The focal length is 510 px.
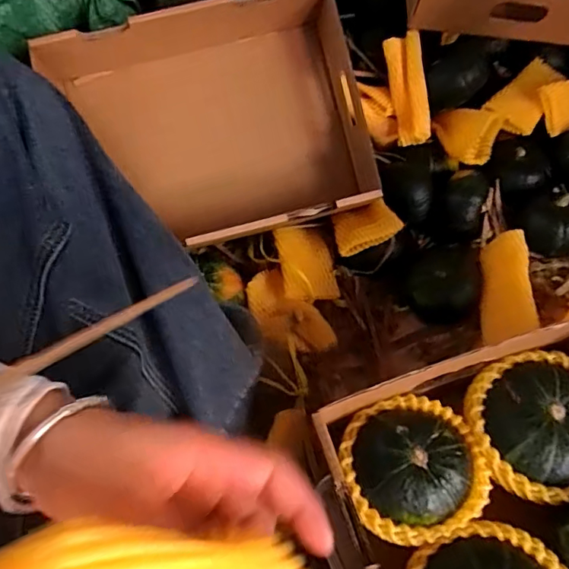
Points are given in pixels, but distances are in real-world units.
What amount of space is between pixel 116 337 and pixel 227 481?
7.19 inches

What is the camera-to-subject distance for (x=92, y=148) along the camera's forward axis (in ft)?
1.314

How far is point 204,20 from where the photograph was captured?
59.0 cm

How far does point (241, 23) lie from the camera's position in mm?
615

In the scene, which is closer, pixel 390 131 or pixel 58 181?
pixel 58 181

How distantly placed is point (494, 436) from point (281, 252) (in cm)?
31.5

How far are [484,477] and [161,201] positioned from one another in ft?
1.577

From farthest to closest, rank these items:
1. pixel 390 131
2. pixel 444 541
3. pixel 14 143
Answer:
pixel 390 131, pixel 444 541, pixel 14 143

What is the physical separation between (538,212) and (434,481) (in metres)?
0.397

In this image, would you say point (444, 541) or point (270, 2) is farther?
point (270, 2)

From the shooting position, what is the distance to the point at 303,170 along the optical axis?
2.148 feet

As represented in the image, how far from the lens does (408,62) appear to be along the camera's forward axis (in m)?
0.645

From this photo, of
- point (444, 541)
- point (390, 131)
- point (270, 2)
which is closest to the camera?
point (444, 541)

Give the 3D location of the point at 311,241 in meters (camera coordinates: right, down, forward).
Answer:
(0.033, -0.052, 0.624)

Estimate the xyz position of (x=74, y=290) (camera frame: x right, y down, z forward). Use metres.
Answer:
(-0.148, 0.005, 0.360)

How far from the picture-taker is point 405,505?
386 mm

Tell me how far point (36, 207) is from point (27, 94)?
80mm

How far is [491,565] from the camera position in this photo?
14.39 inches

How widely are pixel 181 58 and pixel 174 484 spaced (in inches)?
22.07

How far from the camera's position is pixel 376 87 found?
0.687 meters

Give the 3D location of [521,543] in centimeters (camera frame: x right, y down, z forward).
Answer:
(17.5, 19.1, 37.8)

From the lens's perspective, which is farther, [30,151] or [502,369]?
[502,369]

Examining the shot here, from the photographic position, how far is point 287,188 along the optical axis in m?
0.664
